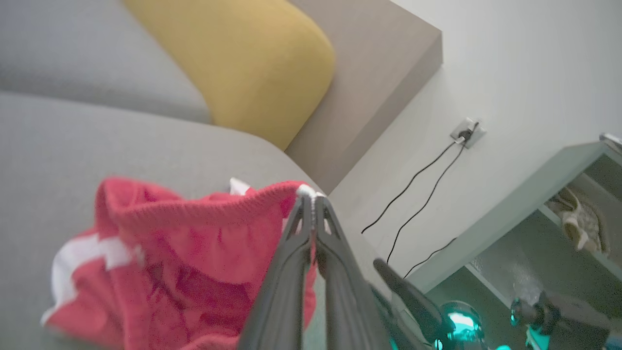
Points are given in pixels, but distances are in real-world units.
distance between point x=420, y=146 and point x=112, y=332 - 104.8 centimeters.
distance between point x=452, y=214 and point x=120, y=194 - 104.3 centimeters.
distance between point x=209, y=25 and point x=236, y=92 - 20.1 centimeters.
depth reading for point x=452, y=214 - 93.1 centimeters.
